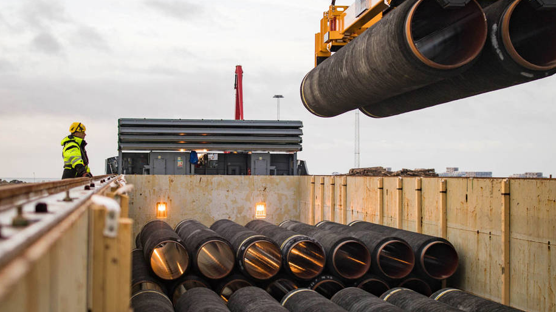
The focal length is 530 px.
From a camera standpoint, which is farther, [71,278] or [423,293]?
[423,293]

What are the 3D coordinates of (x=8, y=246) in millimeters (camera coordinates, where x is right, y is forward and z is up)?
(-625, 1157, -212)

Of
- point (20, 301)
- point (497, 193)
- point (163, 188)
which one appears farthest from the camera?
point (163, 188)

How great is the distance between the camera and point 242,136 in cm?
1779

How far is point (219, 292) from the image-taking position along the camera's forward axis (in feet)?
31.5

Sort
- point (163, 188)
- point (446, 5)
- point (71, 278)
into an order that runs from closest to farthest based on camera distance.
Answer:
1. point (71, 278)
2. point (446, 5)
3. point (163, 188)

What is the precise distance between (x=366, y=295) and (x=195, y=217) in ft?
28.0

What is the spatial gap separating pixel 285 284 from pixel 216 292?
150 centimetres

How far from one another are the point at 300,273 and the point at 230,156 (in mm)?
9459

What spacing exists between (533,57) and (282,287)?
5.68 metres

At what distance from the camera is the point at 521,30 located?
7737 millimetres

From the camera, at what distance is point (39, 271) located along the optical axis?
49.8 inches

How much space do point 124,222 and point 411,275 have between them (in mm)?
7742

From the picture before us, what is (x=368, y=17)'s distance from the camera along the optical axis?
9.20 metres

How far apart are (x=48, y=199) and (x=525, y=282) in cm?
722

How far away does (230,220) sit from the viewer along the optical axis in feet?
47.9

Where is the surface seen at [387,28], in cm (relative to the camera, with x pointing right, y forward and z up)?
(137, 688, 161)

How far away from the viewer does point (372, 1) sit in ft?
28.9

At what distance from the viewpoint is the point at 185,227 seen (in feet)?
40.3

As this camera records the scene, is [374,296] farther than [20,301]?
Yes

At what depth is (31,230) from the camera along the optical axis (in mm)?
1469

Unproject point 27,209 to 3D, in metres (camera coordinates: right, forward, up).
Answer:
(-1.09, 2.17, -0.23)

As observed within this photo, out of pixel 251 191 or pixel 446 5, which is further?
pixel 251 191
